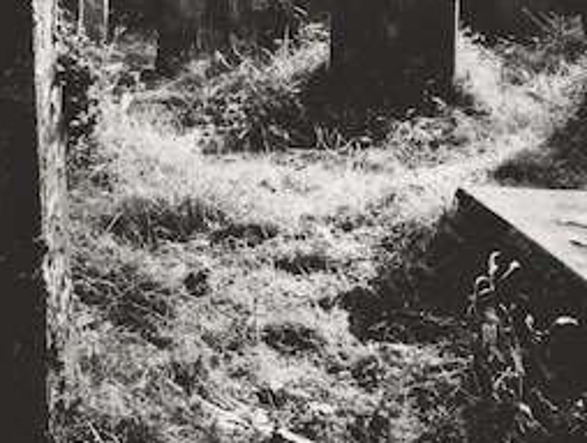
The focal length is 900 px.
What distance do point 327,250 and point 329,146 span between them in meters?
1.80

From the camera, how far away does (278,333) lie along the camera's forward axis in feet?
9.19

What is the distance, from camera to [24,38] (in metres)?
1.91

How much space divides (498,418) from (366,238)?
133 centimetres

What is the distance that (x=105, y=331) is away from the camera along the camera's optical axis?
2.58m

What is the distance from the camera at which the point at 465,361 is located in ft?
8.68

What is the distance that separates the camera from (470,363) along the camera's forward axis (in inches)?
101

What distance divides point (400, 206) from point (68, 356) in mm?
1969

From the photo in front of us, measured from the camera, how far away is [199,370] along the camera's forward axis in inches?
97.2

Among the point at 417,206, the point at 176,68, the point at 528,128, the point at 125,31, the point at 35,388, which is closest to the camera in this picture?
the point at 35,388

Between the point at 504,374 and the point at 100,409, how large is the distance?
103 centimetres

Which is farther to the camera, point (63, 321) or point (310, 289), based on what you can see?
point (310, 289)

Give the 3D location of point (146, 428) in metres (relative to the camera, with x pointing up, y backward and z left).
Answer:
(-0.47, -2.15, 0.34)

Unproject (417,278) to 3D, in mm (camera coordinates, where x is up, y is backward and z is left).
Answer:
(-193, -3264, -438)

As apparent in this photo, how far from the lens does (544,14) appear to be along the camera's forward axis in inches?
312

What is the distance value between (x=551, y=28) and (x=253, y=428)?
5.94m

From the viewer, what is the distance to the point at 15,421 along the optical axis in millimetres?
2085

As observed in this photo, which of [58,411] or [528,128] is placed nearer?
[58,411]

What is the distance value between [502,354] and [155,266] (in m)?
1.17

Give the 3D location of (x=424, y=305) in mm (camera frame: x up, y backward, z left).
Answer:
(-275, -3093, -436)

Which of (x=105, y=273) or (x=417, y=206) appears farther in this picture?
(x=417, y=206)

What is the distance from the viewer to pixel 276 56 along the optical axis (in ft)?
20.4

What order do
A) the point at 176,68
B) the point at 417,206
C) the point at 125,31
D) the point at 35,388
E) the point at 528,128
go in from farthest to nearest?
the point at 125,31 > the point at 176,68 > the point at 528,128 > the point at 417,206 > the point at 35,388
